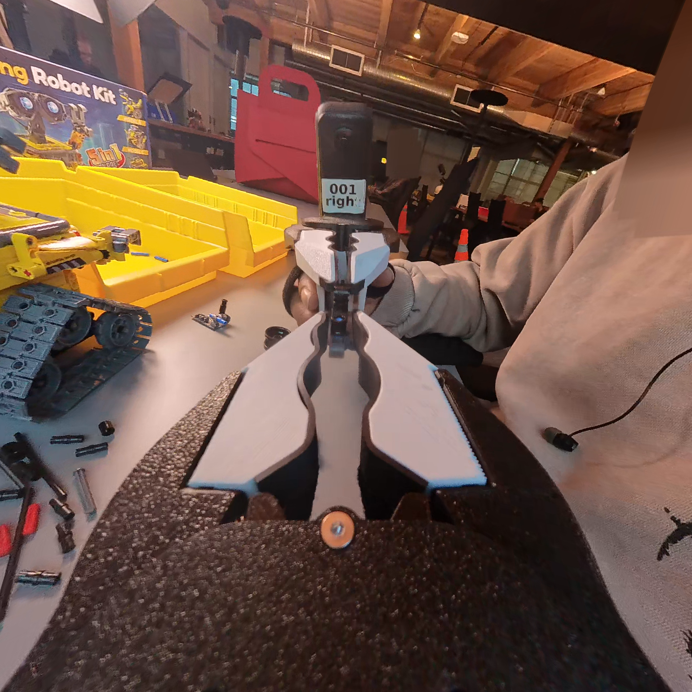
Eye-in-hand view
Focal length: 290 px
1. From where this photo was taken, how far away is the spot at pixel (410, 657)?
Approximately 4 centimetres
2. Report the depth value at the spot at pixel (618, 22).
Approximately 276 centimetres
3. Tell me the distance from the viewpoint to the spot at pixel (598, 25).
Approximately 280 centimetres
4. At what distance from the camera does the spot at pixel (410, 256) appear?
Approximately 128 centimetres
